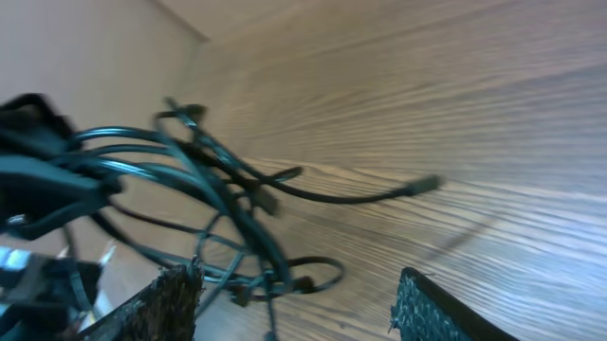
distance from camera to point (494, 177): 11.3 inches.
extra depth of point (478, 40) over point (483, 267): 3.3 inches.
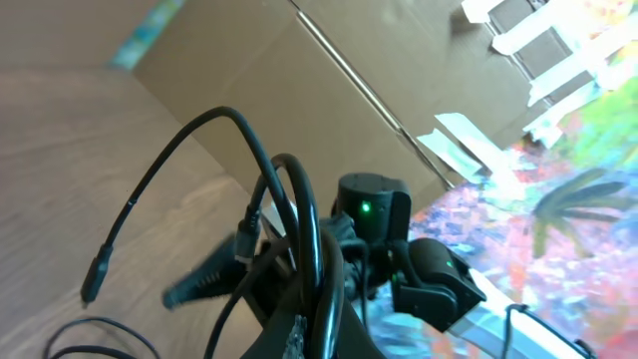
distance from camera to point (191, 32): 32.1 inches.
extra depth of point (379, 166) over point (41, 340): 19.9 inches.
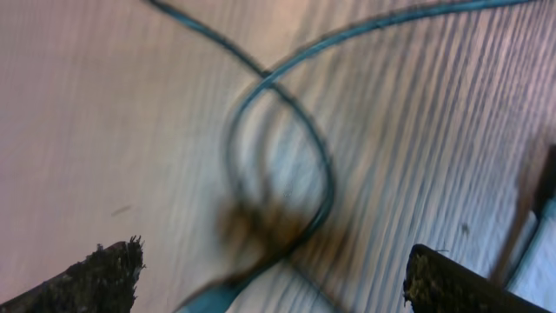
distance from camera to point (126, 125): 6.2 inches.
